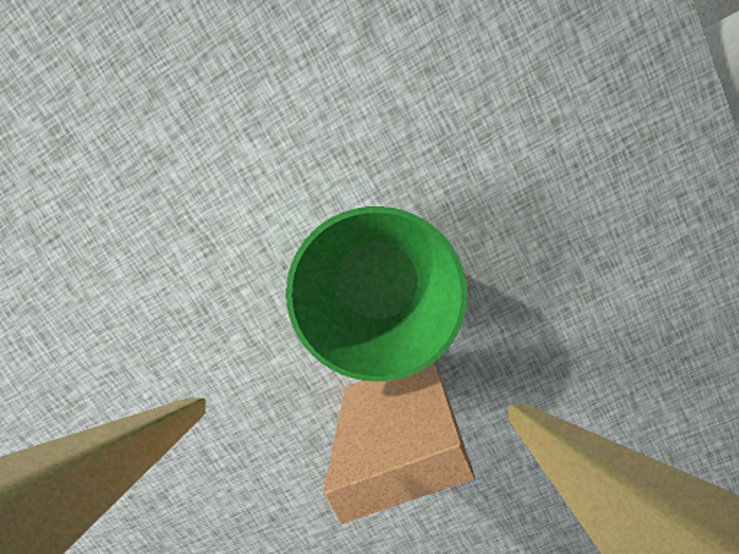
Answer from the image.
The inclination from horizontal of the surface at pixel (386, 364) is 69 deg.
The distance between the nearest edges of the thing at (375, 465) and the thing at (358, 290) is 1.7 cm.
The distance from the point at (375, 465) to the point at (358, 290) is 12.2 cm.
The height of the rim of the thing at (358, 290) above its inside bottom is 5.0 cm.
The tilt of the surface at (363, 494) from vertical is 90 deg.
